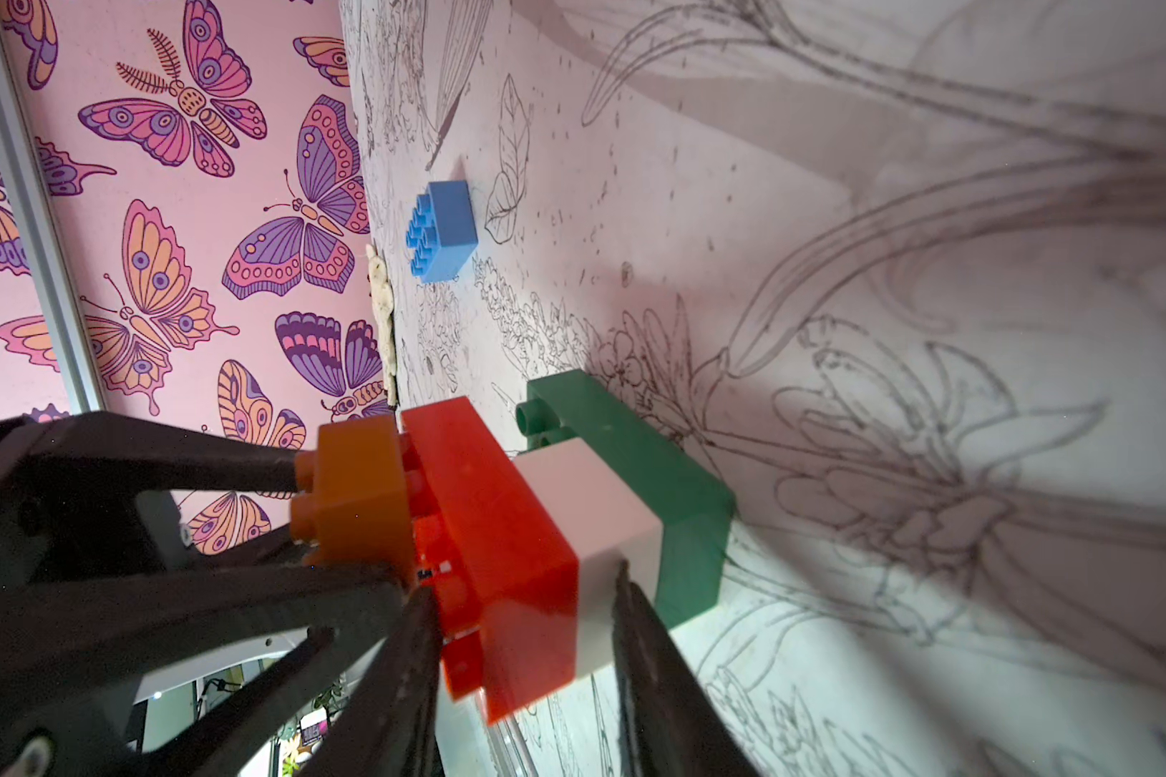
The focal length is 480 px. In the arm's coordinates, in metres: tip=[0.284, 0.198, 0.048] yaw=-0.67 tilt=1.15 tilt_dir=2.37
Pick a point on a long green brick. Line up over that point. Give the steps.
Long green brick: at (569, 408)
Where the gripper would land: (530, 613)
Error right in the picture ≈ -0.039 m (measured in the arm's xy plane; from this camera angle, the point appears right of the landing spot)
Error up in the picture ≈ 0.016 m
Picture right, in the arm's axes = (cos(yaw), sin(yaw)) = (cos(-0.67), sin(-0.67)) = (0.784, -0.621)
Picture up, in the arm's axes = (-sin(yaw), cos(yaw)) = (0.621, 0.784)
Move = error right × picture right + error up × picture up = -0.039 × (0.784, -0.621) + 0.016 × (0.621, 0.784) = (-0.021, 0.037) m
Target = tip + move = (0.284, 0.198) + (-0.021, 0.037) = (0.263, 0.235) m
Length of the move = √((-0.021)² + 0.037²) = 0.043 m
Lined up before the move (within 0.02 m)? 0.043 ≥ 0.02, so no
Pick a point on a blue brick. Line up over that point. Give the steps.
Blue brick: at (440, 232)
Where the gripper would land: (530, 613)
Error right in the picture ≈ -0.166 m
Error up in the picture ≈ 0.042 m
Picture right, in the arm's axes = (cos(yaw), sin(yaw)) = (cos(-0.67), sin(-0.67)) = (0.784, -0.621)
Picture up, in the arm's axes = (-sin(yaw), cos(yaw)) = (0.621, 0.784)
Move = error right × picture right + error up × picture up = -0.166 × (0.784, -0.621) + 0.042 × (0.621, 0.784) = (-0.104, 0.136) m
Target = tip + move = (0.284, 0.198) + (-0.104, 0.136) = (0.180, 0.334) m
Length of the move = √((-0.104)² + 0.136²) = 0.171 m
Lined up before the move (within 0.02 m)? 0.171 ≥ 0.02, so no
